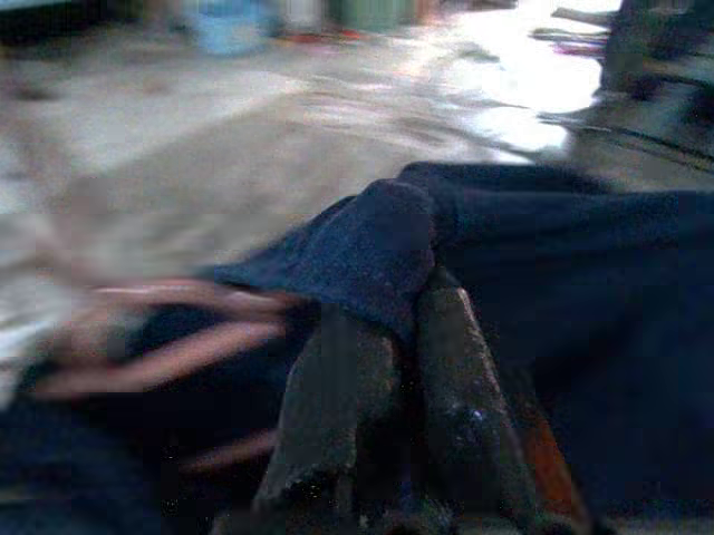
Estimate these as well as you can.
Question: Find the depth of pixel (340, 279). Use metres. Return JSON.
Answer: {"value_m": 0.069}

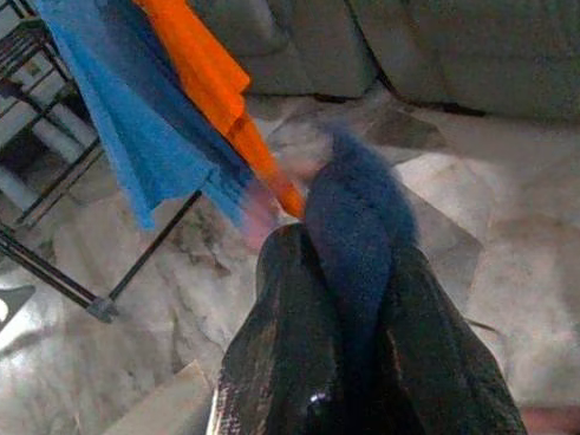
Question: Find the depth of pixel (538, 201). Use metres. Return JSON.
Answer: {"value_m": 0.904}

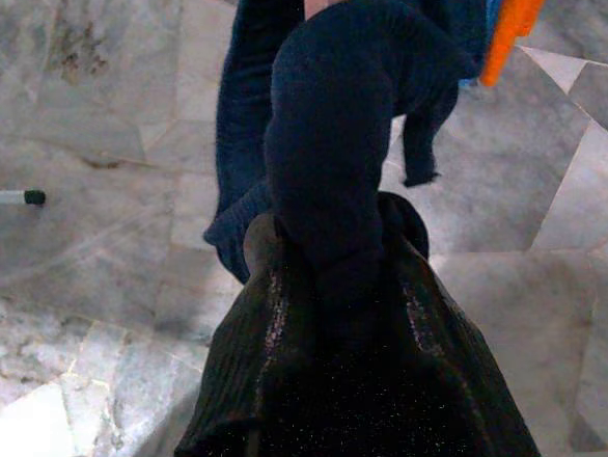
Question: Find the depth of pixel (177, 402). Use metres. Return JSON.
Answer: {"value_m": 0.656}

